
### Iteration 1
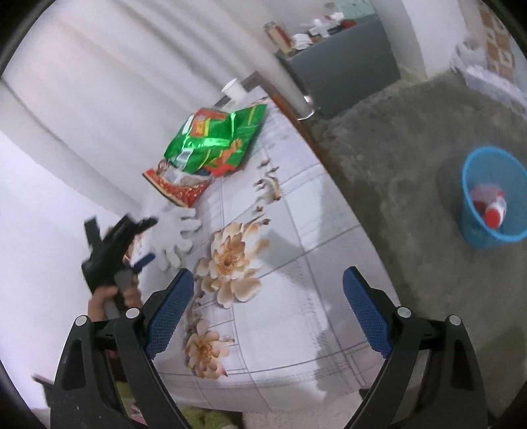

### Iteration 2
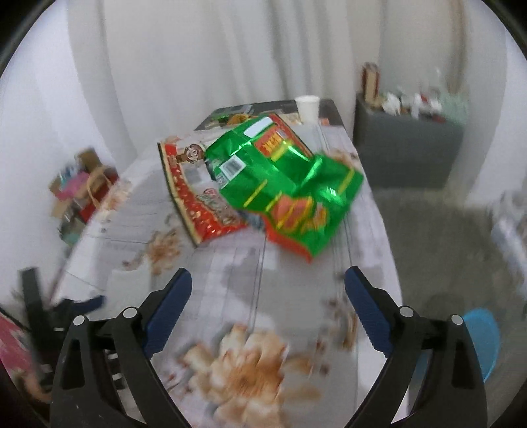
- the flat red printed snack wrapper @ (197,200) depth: 26.3 centimeters.
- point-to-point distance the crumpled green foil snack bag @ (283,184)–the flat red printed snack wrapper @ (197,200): 11.8 centimeters.
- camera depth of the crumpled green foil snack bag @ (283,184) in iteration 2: 27.1 centimeters.
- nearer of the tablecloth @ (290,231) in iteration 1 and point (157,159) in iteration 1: The tablecloth @ (290,231) in iteration 1.
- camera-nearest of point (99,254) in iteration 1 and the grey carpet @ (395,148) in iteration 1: Point (99,254) in iteration 1.
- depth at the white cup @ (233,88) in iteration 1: 58.6 centimeters.
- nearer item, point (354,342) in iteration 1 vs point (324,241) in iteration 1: Point (354,342) in iteration 1.
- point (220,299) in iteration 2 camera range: 19.9 centimeters.
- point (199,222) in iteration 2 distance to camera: 24.7 centimeters.
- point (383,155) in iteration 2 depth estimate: 77.6 centimeters.
